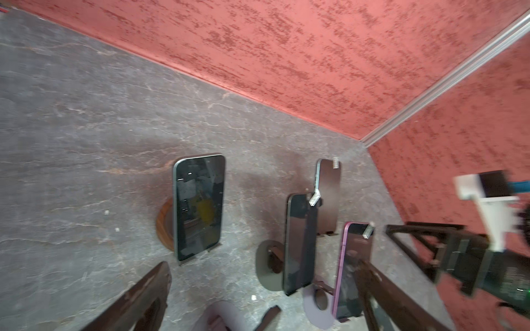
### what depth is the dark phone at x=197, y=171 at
Approx. 237 mm.

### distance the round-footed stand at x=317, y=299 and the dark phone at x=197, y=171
Approx. 332 mm.

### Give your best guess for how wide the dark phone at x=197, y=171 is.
Approx. 70 mm.

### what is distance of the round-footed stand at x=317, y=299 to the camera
Approx. 366 mm.

